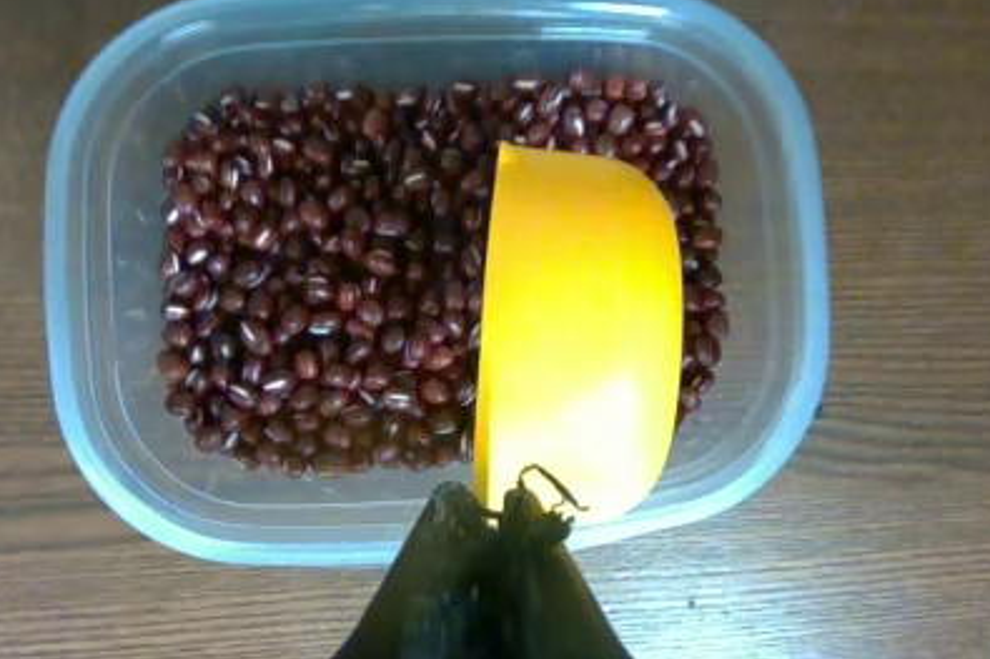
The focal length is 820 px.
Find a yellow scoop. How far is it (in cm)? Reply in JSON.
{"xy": [582, 332], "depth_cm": 10.2}
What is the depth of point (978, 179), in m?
0.265
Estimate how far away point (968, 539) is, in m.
0.257
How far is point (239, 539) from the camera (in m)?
0.159
